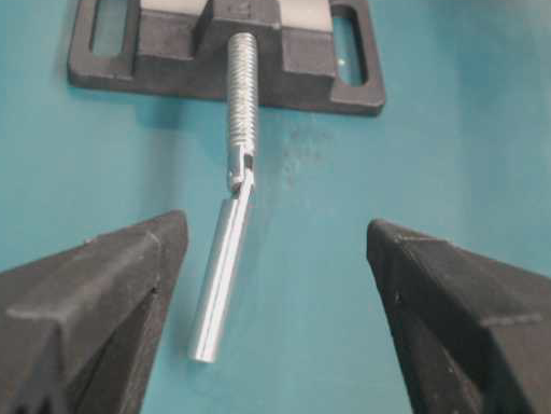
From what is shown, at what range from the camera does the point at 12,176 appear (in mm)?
301

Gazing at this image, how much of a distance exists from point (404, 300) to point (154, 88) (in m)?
0.230

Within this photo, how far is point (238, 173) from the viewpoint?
0.877ft

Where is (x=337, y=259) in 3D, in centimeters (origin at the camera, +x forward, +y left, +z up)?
(31.2, -2.8, -2.4)

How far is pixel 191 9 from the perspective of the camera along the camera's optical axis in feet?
1.125

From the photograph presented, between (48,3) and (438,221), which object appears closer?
(438,221)

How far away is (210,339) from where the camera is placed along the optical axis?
0.255 metres

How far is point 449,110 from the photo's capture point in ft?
1.256

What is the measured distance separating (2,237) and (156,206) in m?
0.066

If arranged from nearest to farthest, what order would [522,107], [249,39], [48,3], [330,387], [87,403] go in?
[87,403], [330,387], [249,39], [48,3], [522,107]

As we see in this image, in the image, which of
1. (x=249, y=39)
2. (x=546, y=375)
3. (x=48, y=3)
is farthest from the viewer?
(x=48, y=3)

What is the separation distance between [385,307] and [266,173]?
7.31 inches

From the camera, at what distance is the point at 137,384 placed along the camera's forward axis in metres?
0.129

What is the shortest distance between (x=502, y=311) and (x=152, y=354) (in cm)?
7.1

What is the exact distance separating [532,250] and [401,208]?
67 mm

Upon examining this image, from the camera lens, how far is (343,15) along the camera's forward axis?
0.412 meters

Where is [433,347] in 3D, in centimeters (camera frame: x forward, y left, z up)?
(13.5, -3.1, -2.7)

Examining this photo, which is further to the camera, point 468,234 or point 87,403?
point 468,234

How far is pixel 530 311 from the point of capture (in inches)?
3.83

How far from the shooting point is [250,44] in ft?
1.020

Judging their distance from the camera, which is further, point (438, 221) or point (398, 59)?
point (398, 59)

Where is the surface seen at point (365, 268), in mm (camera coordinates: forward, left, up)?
(312, -41, -28)

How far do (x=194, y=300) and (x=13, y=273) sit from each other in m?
0.181
